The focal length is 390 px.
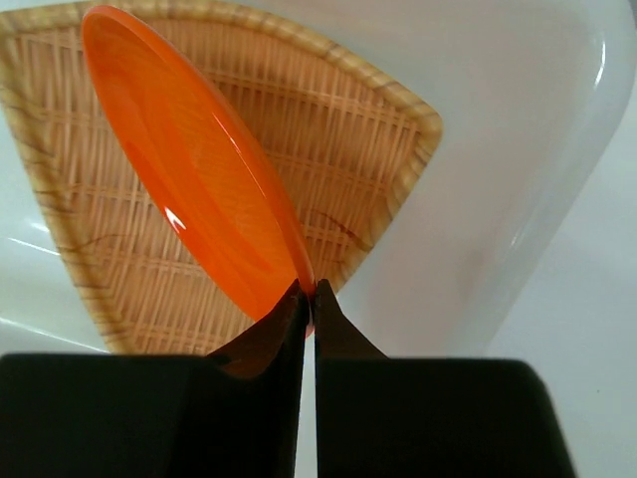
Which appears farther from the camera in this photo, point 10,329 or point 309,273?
point 10,329

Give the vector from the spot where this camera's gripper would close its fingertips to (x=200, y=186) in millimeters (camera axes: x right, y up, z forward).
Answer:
(-58, 44, 47)

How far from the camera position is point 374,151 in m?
0.215

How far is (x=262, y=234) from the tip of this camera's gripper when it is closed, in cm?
4.8

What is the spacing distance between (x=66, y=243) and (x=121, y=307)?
4.7 centimetres

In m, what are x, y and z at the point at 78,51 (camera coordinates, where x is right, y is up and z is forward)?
(-0.129, 0.096, 0.200)

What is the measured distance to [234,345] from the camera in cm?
8.5

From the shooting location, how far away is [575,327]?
284 millimetres

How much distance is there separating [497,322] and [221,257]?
20.1 centimetres

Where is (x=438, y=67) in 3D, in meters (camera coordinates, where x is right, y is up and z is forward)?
(0.066, 0.100, 0.230)

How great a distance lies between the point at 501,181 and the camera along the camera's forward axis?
0.253m

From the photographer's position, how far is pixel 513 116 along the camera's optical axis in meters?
0.242

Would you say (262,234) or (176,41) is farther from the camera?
(176,41)

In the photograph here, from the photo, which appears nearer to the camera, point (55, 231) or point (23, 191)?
point (55, 231)

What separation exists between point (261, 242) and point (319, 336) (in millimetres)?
103

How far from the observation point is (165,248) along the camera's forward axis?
0.234 meters

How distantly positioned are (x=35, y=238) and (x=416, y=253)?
254mm

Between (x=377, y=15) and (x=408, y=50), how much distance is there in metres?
0.026

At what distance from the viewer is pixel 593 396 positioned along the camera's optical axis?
0.300 m

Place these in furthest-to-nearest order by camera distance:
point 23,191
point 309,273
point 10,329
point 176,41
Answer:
point 10,329
point 23,191
point 176,41
point 309,273

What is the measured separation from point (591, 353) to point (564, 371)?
24mm

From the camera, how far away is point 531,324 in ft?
0.926

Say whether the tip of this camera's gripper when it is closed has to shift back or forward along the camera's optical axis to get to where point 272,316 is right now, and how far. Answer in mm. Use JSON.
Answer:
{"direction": "back", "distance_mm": 46}

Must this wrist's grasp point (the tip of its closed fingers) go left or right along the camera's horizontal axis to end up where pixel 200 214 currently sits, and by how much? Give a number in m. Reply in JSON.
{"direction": "left", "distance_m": 0.060}

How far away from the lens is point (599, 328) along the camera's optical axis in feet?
0.933

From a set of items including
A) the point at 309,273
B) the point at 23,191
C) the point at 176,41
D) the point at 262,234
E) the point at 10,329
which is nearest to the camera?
the point at 309,273

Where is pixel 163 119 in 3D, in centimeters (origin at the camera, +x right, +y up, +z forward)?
(-7.7, 5.4, 18.2)
